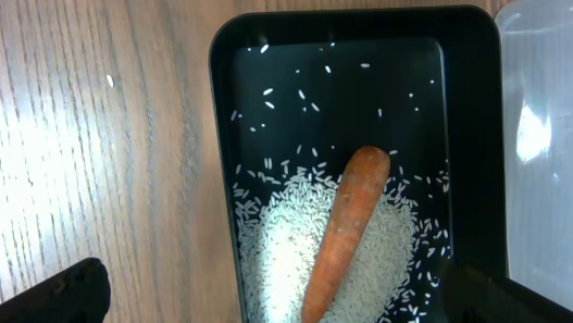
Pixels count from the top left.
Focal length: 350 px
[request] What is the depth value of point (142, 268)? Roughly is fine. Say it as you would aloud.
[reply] Twenty-two centimetres
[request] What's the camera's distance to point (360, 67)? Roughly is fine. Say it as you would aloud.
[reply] Twenty-four centimetres
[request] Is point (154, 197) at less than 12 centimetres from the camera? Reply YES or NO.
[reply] NO
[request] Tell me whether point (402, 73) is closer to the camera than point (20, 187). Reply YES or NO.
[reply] NO
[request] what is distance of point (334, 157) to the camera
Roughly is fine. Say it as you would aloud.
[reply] Twenty-five centimetres
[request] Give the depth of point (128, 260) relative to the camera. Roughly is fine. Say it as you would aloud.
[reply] Twenty-two centimetres
